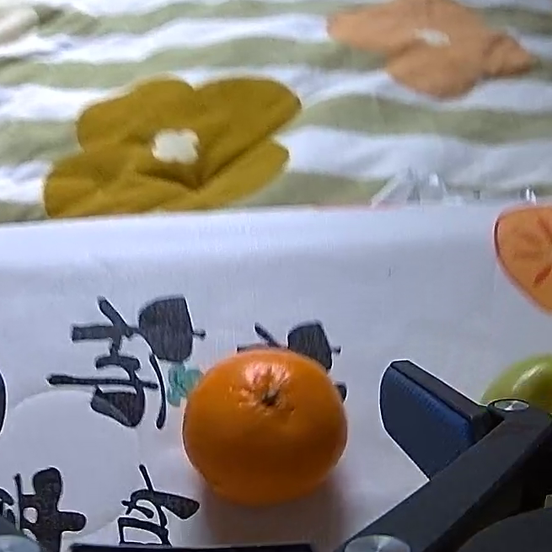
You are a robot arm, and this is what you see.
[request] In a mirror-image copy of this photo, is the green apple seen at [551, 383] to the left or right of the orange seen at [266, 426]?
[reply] Left
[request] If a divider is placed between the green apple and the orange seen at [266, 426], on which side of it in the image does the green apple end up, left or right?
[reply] Right
